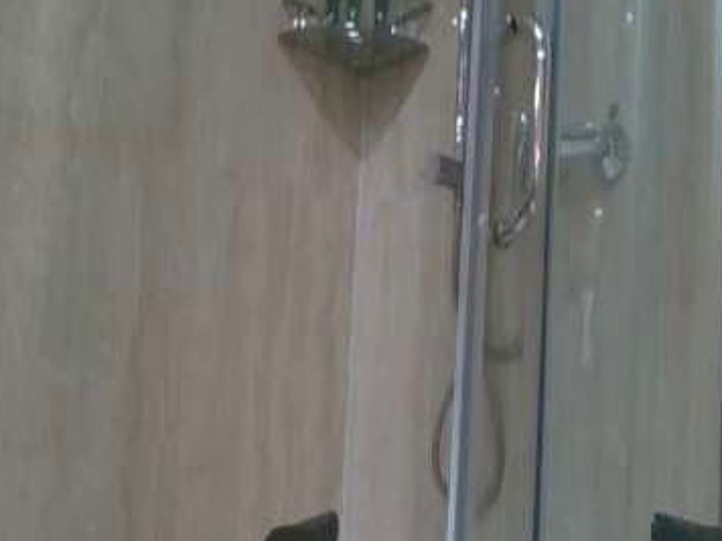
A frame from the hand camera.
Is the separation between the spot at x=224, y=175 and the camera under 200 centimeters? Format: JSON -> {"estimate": true}
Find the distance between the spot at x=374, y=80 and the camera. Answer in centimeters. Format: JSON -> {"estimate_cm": 149}
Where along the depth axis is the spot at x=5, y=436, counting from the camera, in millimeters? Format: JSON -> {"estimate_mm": 1109}
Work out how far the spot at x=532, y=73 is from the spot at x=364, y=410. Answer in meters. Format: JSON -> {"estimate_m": 0.90}
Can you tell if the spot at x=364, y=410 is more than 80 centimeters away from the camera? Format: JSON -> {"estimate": true}
